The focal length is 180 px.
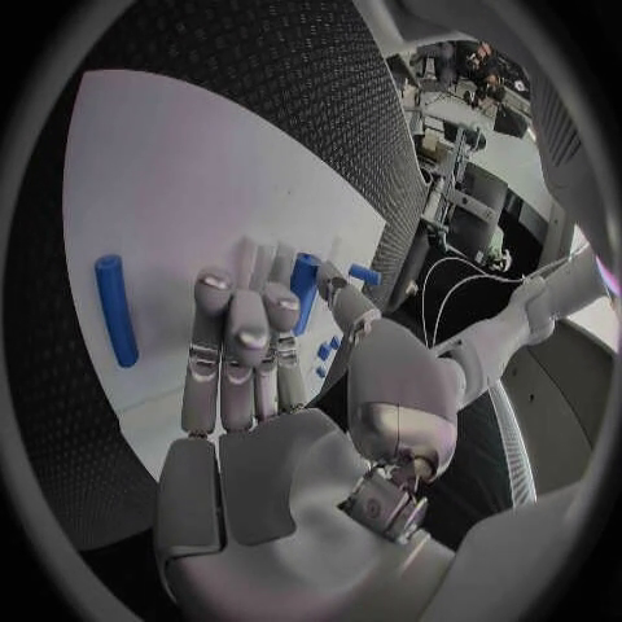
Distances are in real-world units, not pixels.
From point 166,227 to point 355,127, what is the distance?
0.18m

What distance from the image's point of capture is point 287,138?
99 mm

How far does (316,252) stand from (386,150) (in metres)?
0.17

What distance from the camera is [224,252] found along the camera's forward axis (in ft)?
0.35

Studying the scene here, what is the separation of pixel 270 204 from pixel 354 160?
0.11m

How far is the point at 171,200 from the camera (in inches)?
2.71

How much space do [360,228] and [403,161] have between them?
0.16 meters

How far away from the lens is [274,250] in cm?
13.9

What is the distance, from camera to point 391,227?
339 millimetres

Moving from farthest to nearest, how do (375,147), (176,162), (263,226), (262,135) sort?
(375,147), (263,226), (262,135), (176,162)

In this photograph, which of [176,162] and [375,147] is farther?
[375,147]

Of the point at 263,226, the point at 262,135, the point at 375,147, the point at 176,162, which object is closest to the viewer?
the point at 176,162

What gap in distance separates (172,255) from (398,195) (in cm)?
37.2

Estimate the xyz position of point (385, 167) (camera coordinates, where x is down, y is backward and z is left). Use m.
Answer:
(-0.171, -0.212, -0.118)

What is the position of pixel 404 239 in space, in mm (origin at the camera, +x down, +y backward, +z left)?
(-176, -469, -304)

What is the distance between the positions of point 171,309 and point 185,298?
0.037ft

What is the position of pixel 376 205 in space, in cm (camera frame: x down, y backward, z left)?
(-13.2, -24.1, -10.9)

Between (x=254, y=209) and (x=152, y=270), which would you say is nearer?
(x=152, y=270)

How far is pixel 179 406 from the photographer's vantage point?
0.428 ft

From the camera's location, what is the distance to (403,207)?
34.7cm

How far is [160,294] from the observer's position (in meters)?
0.09

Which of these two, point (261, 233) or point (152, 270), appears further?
point (261, 233)

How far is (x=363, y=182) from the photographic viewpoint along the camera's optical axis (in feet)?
0.62
